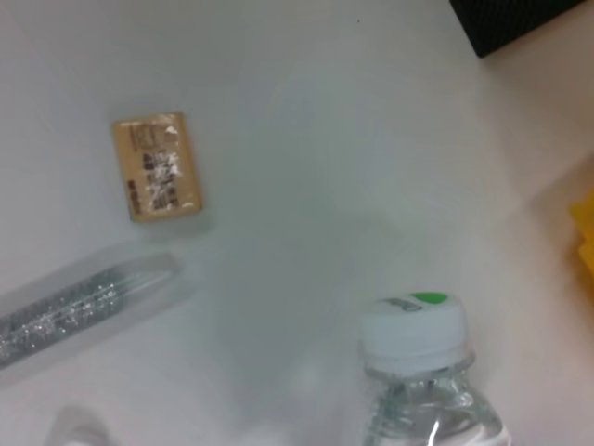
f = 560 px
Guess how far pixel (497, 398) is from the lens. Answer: 21.1 cm.
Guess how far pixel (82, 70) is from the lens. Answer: 18.1 cm.
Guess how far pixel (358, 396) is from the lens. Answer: 20.1 cm.
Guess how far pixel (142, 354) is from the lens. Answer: 18.5 cm.
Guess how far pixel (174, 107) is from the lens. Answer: 18.6 cm.
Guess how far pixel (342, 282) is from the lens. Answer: 19.9 cm.
